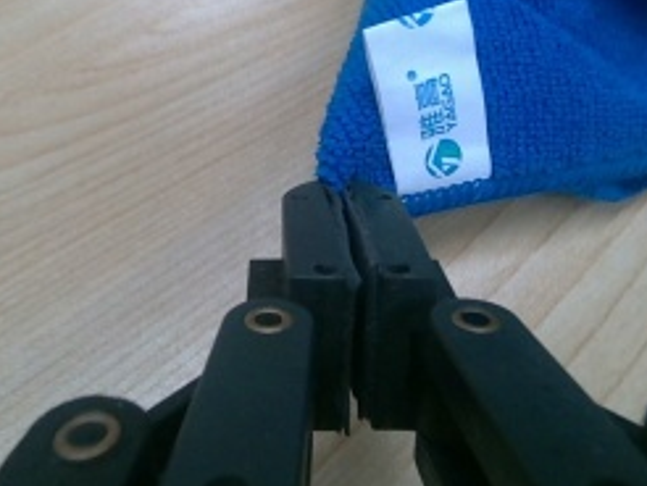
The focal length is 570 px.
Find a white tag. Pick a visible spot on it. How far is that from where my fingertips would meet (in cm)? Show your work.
Where the fingertips would meet: at (325, 234), depth ~ 11.4 cm
White tag: at (422, 51), depth ~ 12.5 cm
Ahead = object depth - fingertip depth = 12.5 - 11.4 = 1.1 cm
Right of the fingertips ~ 2.2 cm
Down from the fingertips ~ -3.9 cm
Total distance = sqrt(ahead**2 + right**2 + down**2) = sqrt(1.1**2 + 2.2**2 + (-3.9)**2) = 4.6 cm
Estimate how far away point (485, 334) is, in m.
0.068
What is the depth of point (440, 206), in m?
0.127
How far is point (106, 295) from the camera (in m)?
0.123
